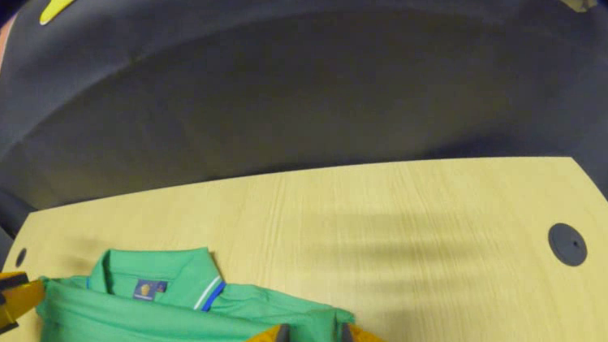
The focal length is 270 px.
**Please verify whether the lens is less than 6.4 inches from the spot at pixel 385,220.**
No.

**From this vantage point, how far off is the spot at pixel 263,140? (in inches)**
The spot at pixel 263,140 is at a depth of 11.0 inches.

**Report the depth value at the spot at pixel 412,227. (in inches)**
The spot at pixel 412,227 sits 8.3 inches from the camera.

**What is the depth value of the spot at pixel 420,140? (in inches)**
The distance between the lens and the spot at pixel 420,140 is 10.8 inches.

